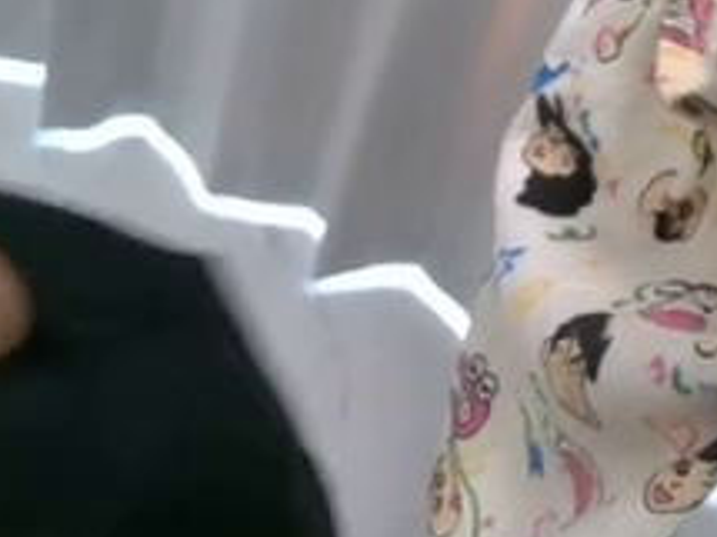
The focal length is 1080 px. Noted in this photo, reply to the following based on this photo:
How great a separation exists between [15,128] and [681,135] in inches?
47.23

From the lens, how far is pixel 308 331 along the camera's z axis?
1.365m

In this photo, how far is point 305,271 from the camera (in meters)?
1.416

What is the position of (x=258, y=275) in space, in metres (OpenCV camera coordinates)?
(-0.123, 0.009, 1.400)

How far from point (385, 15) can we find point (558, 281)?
0.752 m

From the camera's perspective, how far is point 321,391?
51.90 inches

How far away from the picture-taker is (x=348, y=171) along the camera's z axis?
51.99 inches

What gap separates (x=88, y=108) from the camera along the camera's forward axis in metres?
1.441

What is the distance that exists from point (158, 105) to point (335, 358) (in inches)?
15.20

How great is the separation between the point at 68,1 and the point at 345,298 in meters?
0.480

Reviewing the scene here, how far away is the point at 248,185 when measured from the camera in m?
1.415

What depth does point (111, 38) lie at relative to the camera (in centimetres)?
136.6

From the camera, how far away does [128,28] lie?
1.341 meters

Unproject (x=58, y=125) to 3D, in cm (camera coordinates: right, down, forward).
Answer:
(-37.8, -18.1, 145.0)

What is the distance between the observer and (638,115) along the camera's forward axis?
0.428 metres

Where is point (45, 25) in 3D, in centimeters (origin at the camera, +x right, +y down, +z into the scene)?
(-37.5, -29.3, 138.4)
